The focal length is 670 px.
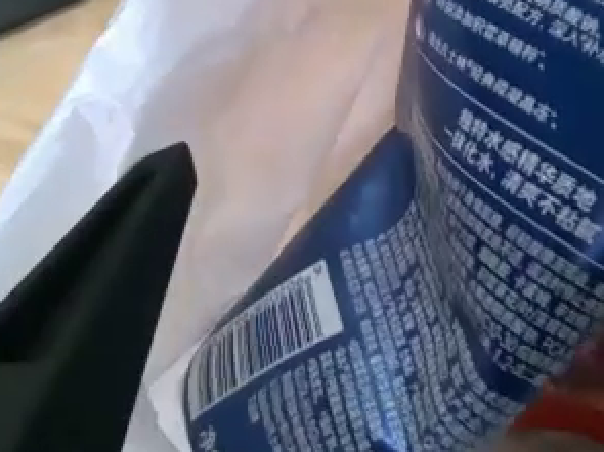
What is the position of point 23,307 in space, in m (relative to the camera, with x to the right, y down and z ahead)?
(-0.035, 0.010, 0.092)

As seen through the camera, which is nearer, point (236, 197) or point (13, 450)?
point (13, 450)

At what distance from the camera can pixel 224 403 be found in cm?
14.6

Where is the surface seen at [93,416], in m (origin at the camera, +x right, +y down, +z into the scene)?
(-0.026, 0.024, 0.092)

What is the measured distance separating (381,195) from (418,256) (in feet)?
0.05

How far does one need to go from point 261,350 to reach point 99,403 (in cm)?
5.2

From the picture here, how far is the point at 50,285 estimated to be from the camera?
3.78 inches

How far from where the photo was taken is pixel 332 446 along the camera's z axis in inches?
5.22

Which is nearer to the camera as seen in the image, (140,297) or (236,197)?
(140,297)

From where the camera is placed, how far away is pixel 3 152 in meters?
0.44

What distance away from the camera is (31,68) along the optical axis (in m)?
0.48

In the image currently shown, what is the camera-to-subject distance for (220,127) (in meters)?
0.18

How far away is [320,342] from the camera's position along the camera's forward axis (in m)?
0.13

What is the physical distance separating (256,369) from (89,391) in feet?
0.18

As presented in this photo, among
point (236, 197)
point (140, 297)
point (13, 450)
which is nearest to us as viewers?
point (13, 450)

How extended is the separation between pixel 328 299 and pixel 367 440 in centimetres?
2.7

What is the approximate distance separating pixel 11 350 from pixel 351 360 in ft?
0.20

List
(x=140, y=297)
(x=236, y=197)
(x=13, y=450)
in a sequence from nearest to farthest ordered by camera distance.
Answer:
1. (x=13, y=450)
2. (x=140, y=297)
3. (x=236, y=197)

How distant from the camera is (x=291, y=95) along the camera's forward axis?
19.6 centimetres

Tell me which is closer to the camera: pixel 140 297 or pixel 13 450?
pixel 13 450

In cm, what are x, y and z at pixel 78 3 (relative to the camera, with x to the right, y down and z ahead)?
(-15.8, -16.1, 50.6)

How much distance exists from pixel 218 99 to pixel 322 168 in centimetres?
3.8

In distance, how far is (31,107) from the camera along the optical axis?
451 mm
